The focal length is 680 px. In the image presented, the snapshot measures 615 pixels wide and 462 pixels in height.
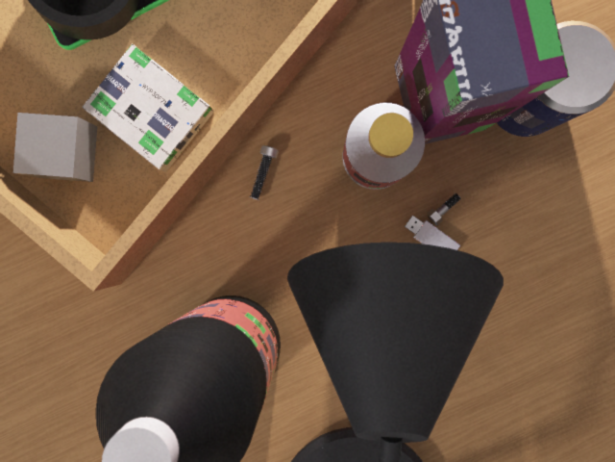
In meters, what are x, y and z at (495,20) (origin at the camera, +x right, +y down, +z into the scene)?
(0.109, -0.122, 0.396)

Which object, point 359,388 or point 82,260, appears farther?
point 82,260

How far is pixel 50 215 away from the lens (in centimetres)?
58.7

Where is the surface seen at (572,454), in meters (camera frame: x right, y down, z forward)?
(0.233, 0.197, 0.598)

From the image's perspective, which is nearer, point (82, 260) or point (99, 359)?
point (82, 260)

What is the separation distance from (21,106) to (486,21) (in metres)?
0.416

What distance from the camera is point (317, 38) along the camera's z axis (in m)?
0.570

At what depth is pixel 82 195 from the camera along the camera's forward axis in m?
0.604

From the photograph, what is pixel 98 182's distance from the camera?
604mm

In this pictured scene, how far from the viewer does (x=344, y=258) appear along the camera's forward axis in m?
0.366

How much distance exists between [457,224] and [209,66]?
10.27 inches

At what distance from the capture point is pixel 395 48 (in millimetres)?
603

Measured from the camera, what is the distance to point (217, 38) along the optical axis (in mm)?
603

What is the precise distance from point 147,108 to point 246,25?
0.380 ft

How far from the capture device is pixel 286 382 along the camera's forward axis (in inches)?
23.74

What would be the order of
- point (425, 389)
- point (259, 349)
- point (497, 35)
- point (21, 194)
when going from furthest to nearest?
point (21, 194) > point (259, 349) > point (497, 35) > point (425, 389)

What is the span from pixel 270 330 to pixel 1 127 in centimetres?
30.3
